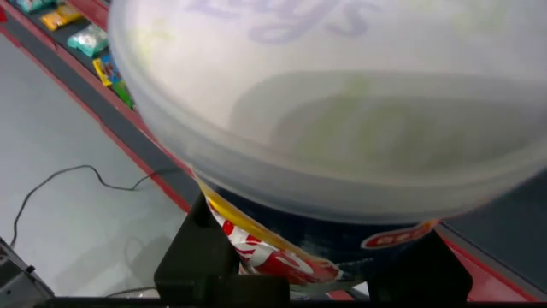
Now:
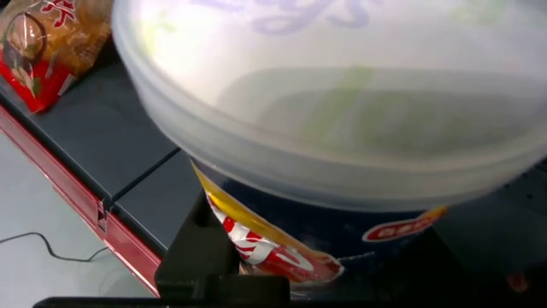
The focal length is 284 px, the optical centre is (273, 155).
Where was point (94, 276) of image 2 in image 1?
[138, 201]
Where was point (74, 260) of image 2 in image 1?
[121, 189]
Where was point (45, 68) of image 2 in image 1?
out of view
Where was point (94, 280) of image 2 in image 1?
[138, 204]
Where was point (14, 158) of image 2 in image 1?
[66, 104]
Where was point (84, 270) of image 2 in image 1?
[129, 196]
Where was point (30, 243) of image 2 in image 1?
[84, 173]
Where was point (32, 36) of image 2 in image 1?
out of view
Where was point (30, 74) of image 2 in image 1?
out of view
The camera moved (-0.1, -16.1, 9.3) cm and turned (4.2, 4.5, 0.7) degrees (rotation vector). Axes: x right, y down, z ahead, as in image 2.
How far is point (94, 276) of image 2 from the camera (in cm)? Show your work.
In image 1: (138, 201)
Lens distortion: small
Without the rotation = (138, 201) rotated by (-4.2, -4.5, -0.7) degrees = (108, 227)
Disparity in y = 227 - 276 = -49 px
Pixels from centre = 227 - 155 = 72 px
Depth = (focal length × move down - pixels from centre × move ahead) / disparity = (284 × (-16.1) - 72 × 9.3) / (-49) = (-4572.4 - 669.6) / (-49) = -5242 / (-49) = 107.0 cm
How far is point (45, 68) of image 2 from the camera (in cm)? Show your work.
In image 1: out of view, so can't triangulate
Estimated depth ≈ 34.2 cm
